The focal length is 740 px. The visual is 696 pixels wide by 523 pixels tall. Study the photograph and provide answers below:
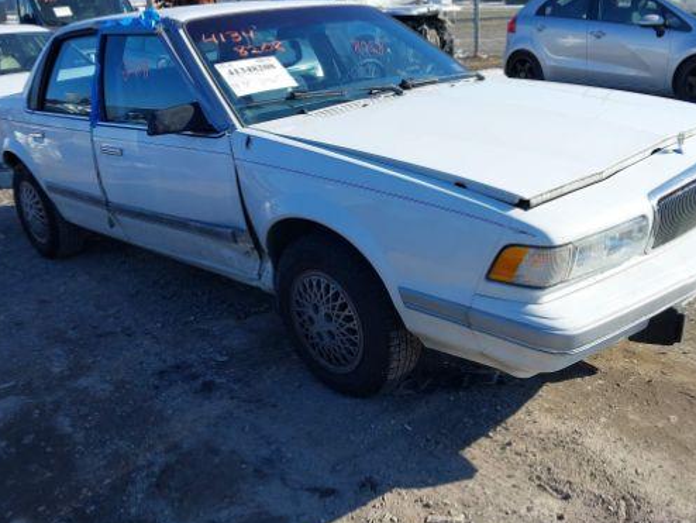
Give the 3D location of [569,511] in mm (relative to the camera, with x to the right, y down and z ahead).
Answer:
(751, 843, 2486)

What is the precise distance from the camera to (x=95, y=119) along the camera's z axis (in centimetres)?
426

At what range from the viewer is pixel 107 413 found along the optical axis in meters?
3.35

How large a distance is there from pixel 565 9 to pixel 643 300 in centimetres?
786

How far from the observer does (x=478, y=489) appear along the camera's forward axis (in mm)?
2633

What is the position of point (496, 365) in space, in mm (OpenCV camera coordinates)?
(521, 365, 2572)

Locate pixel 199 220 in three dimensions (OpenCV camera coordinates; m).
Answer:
(-0.74, -0.20, 3.69)

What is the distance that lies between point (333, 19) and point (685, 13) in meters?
5.76

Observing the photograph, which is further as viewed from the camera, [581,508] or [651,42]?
[651,42]

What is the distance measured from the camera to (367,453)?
2.88 metres

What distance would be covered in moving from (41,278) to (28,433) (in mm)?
2118

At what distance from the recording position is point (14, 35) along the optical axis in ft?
28.9

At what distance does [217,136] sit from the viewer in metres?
3.37

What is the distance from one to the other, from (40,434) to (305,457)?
1215mm

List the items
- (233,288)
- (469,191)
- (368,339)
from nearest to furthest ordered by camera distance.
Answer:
(469,191), (368,339), (233,288)

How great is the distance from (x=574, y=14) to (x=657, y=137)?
7.02m

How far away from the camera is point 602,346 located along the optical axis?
8.08 ft

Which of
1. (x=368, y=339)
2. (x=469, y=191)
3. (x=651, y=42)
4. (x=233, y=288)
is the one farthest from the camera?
(x=651, y=42)

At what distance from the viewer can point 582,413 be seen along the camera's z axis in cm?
297

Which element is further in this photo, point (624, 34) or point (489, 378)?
point (624, 34)

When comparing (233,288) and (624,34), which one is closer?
(233,288)

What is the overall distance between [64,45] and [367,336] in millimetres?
3168

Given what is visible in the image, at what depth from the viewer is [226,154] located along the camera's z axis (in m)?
3.34
